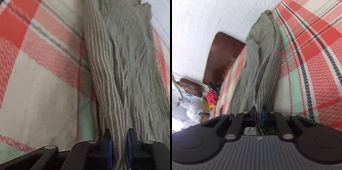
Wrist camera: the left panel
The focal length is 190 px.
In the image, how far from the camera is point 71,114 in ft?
0.616

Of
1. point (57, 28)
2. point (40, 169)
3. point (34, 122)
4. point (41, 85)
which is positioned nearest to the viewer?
point (40, 169)

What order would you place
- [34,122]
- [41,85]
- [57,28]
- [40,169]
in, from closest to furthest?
[40,169]
[34,122]
[41,85]
[57,28]

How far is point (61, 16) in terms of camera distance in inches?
9.65

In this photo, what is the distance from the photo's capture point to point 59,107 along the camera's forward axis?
0.591ft

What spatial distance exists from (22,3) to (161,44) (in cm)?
53.0

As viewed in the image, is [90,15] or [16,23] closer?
[16,23]

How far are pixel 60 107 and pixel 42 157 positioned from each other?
0.311 feet

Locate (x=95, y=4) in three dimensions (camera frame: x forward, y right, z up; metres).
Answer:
(0.265, 0.011, 0.117)

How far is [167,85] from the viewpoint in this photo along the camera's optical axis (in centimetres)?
50.5

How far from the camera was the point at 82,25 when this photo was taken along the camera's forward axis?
27.7 cm

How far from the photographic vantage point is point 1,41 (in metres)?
0.157

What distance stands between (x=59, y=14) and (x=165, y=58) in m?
0.448

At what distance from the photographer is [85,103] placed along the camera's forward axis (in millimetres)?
210

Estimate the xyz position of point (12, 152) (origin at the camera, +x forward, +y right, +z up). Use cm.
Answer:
(12.6, -5.3, -4.7)

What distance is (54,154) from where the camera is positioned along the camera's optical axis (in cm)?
9.3

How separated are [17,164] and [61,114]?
0.318 feet

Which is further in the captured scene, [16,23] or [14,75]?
[16,23]

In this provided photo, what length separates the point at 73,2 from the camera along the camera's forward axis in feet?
0.935

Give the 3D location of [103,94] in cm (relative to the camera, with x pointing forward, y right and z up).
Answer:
(16.6, 1.5, -0.8)

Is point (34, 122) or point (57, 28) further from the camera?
point (57, 28)

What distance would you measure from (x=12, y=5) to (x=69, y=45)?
8.7cm

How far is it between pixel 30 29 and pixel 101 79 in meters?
0.092
